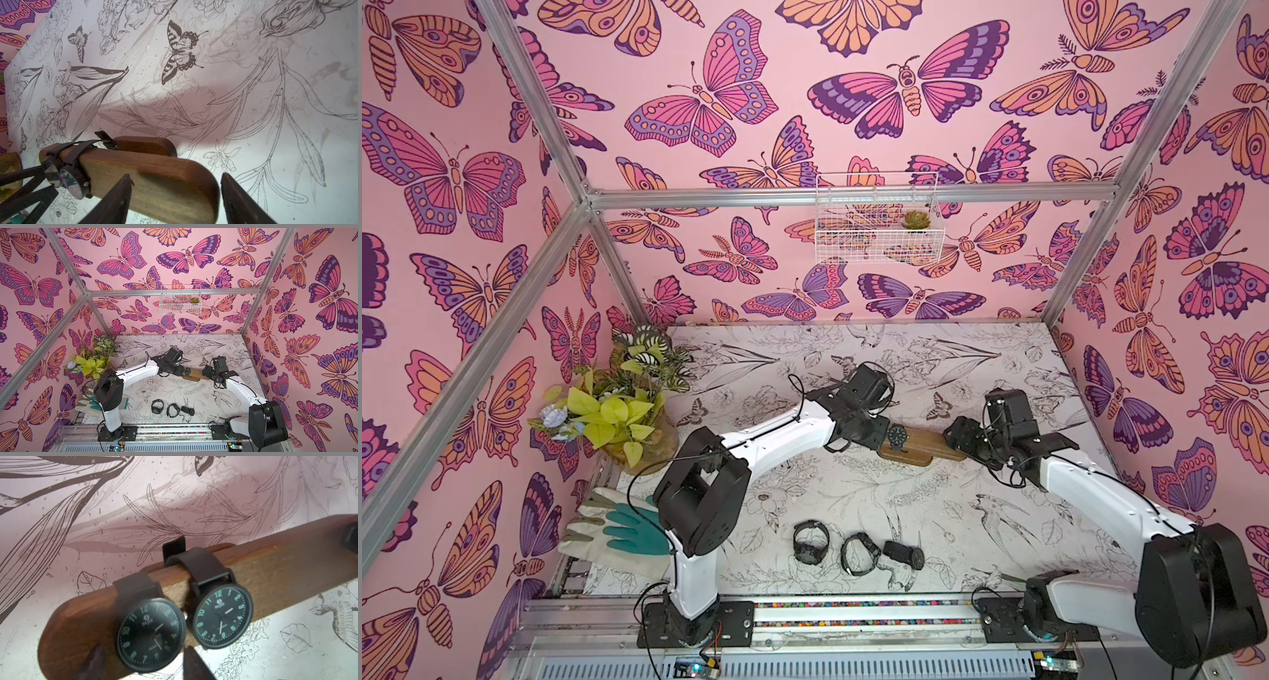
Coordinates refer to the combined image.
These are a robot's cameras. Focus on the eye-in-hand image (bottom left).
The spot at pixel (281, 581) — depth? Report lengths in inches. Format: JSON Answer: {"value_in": 5.4}
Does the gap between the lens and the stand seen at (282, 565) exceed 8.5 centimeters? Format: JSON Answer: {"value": true}
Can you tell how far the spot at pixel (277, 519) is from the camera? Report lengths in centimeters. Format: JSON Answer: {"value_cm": 25.0}
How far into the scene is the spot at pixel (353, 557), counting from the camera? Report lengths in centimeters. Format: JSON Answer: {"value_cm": 16.3}
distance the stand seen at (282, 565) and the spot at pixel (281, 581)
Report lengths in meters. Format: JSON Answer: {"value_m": 0.011}
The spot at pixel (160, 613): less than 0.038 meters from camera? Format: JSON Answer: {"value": false}
